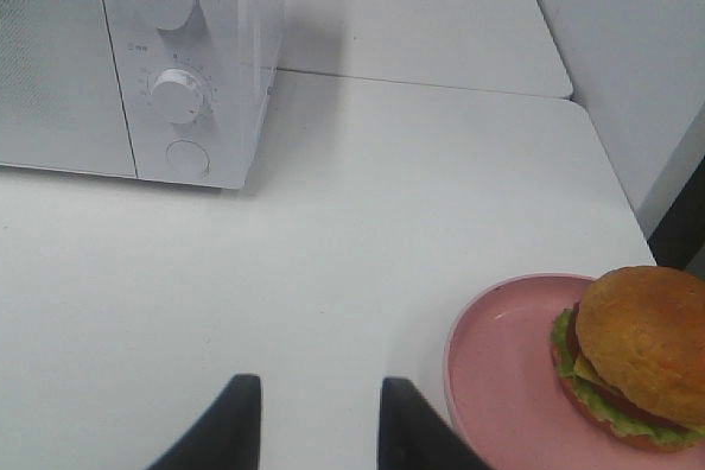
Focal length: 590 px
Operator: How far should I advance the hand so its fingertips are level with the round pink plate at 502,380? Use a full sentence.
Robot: The fingertips would come level with the round pink plate at 502,380 after a forward move of 0.224 m.
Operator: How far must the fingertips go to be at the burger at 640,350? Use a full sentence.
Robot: The distance from the fingertips to the burger at 640,350 is 0.242 m.
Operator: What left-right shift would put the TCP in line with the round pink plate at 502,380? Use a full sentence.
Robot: The left/right gap between the gripper fingers and the round pink plate at 502,380 measures 0.117 m right.
